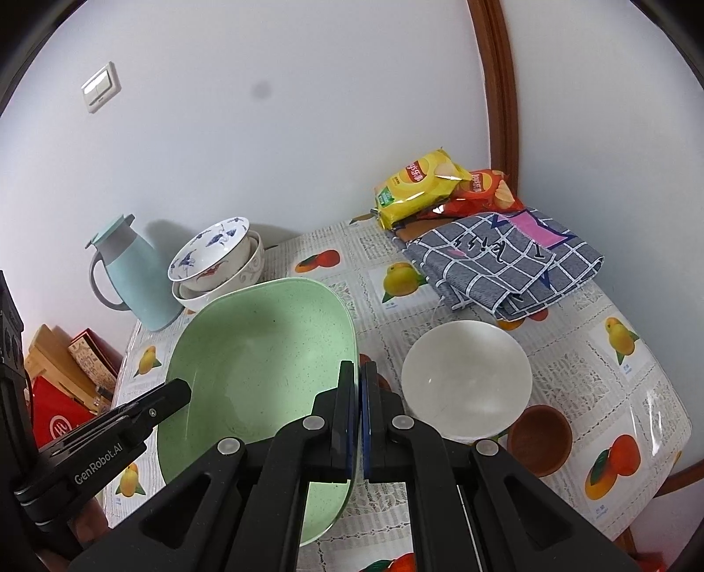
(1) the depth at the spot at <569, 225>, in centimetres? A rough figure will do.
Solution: 44 cm from the camera.
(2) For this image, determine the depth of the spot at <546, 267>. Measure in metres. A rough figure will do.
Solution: Approximately 0.31 m.
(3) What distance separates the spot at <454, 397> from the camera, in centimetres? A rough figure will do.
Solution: The camera is 25 cm from the spot at <454, 397>.
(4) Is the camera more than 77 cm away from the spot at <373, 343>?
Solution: no
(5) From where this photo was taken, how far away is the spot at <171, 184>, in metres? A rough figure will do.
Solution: 0.42 m from the camera.
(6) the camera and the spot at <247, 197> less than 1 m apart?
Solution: yes
